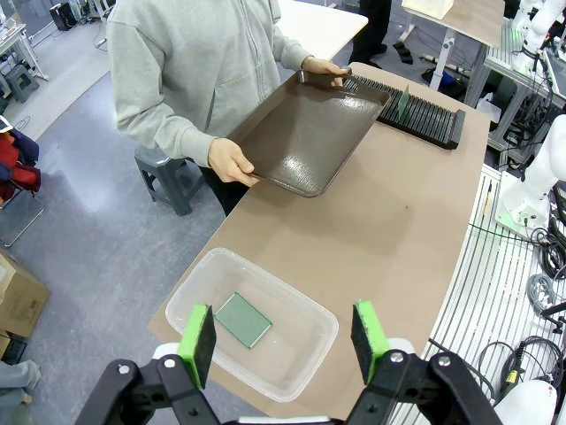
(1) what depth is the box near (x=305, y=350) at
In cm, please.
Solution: approx. 66.6 cm
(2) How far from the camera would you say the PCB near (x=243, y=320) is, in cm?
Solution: approx. 70.4 cm
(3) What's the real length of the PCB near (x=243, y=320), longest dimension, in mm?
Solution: approx. 119 mm
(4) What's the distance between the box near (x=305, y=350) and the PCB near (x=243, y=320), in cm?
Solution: approx. 15.7 cm
